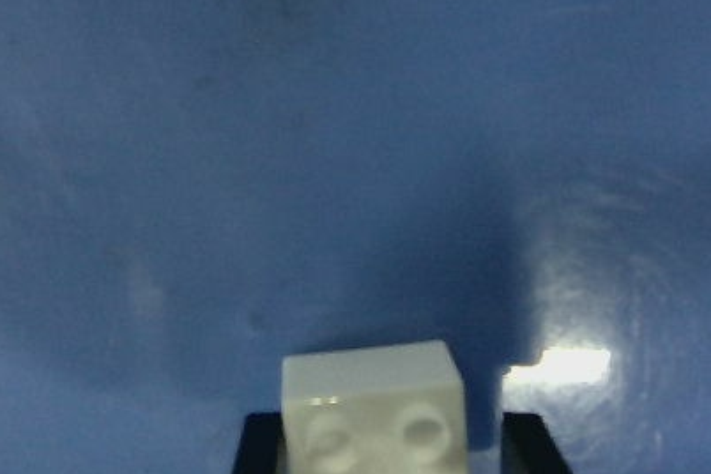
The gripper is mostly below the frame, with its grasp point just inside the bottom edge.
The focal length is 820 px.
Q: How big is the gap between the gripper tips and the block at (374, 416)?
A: ~0.016 metres
